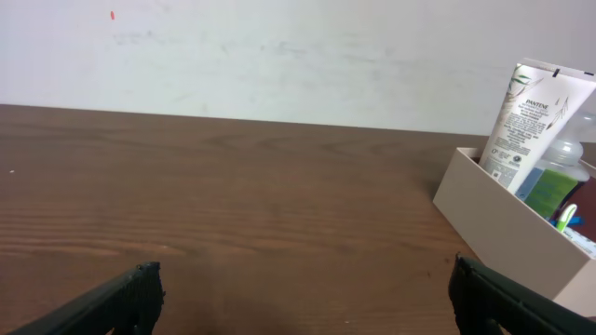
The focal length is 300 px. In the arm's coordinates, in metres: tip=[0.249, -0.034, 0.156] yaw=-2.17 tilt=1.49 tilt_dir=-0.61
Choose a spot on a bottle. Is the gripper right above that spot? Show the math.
Bottle: at (557, 177)
Going straight down, the gripper lands: below the picture
Offset right in the picture ≈ 0.327 m
Offset up in the picture ≈ 0.244 m
Picture right, in the arm's axes = (cos(yaw), sin(yaw)) = (cos(-2.17), sin(-2.17)) = (-0.564, -0.826)
Picture up, in the arm's axes = (-sin(yaw), cos(yaw)) = (0.826, -0.564)
Move = offset right · picture right + offset up · picture up = 0.327 · (-0.564, -0.826) + 0.244 · (0.826, -0.564) = (0.017, -0.408) m
Target = tip + move = (0.249, -0.034) + (0.017, -0.408) = (0.266, -0.442) m
Length of the move = √(0.017² + (-0.408)²) = 0.408 m
Lined up (within 0.02 m)? 0.408 ≥ 0.02, so no
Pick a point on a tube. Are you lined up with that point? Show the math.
Tube: at (549, 89)
Going straight down, the gripper lands: below the picture
Offset right in the picture ≈ 0.261 m
Offset up in the picture ≈ 0.249 m
Picture right, in the arm's axes = (cos(yaw), sin(yaw)) = (cos(-2.17), sin(-2.17)) = (-0.564, -0.826)
Picture up, in the arm's axes = (-sin(yaw), cos(yaw)) = (0.826, -0.564)
Move = offset right · picture right + offset up · picture up = 0.261 · (-0.564, -0.826) + 0.249 · (0.826, -0.564) = (0.058, -0.356) m
Target = tip + move = (0.249, -0.034) + (0.058, -0.356) = (0.307, -0.390) m
Length of the move = √(0.058² + (-0.356)²) = 0.361 m
Lined up (within 0.02 m)? 0.361 ≥ 0.02, so no
